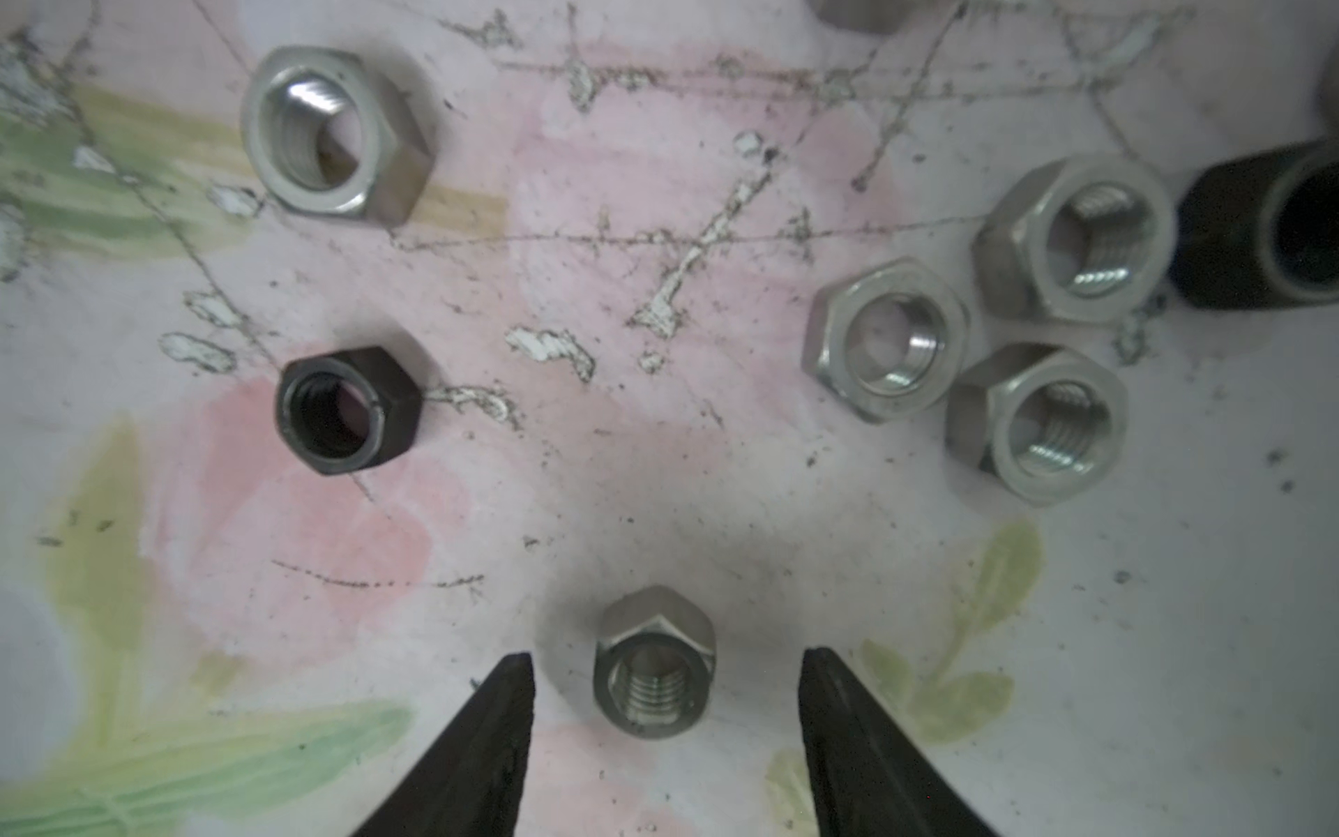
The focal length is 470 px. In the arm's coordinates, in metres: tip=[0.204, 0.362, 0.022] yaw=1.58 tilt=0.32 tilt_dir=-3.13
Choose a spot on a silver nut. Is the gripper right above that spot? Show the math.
Silver nut: at (653, 674)
Spot straight below the gripper: (665, 671)
Error right in the image ~ -0.002 m
Error up in the image ~ -0.003 m
Image right, in the arm's axes = (cos(yaw), sin(yaw)) = (cos(1.58), sin(1.58)) = (-0.009, 1.000)
Image up, in the arm's axes = (-sin(yaw), cos(yaw)) = (-1.000, -0.009)
Move = error right * image right + error up * image up = -0.002 * (-0.009, 1.000) + (-0.003) * (-1.000, -0.009) = (0.003, -0.002) m
New position = tip + move = (0.204, 0.362) + (0.003, -0.002) = (0.207, 0.360) m
Length of the move = sqrt(0.003**2 + (-0.002)**2) = 0.004 m
Lined up (within 0.02 m)? 0.004 < 0.02, so yes
